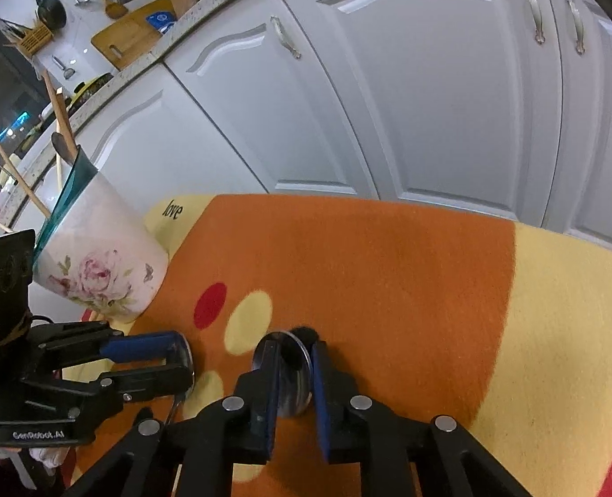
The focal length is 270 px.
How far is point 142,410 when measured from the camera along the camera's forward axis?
0.145 m

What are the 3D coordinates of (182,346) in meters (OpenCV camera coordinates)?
(-0.079, 0.061, 0.155)

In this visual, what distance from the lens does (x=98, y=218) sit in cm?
16.6

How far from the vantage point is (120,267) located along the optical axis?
186mm

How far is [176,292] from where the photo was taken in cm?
20.5

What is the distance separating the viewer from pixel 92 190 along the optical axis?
0.164 meters

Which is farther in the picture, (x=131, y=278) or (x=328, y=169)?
(x=328, y=169)

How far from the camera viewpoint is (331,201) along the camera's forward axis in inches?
7.21

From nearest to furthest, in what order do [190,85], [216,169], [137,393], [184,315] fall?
[137,393]
[184,315]
[190,85]
[216,169]

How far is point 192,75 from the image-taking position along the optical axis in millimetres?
609

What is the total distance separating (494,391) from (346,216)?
12.6cm

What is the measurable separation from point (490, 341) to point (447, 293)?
30 millimetres

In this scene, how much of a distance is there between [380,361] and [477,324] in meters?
0.046

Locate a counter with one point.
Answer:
(123, 67)

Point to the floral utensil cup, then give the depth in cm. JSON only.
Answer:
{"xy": [101, 272], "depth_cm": 17.2}

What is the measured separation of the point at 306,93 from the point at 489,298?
58.1cm

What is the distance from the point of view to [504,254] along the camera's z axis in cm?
10.8

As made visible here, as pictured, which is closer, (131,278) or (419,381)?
(419,381)

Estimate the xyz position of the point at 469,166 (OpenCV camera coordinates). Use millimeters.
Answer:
(340, -180, 484)
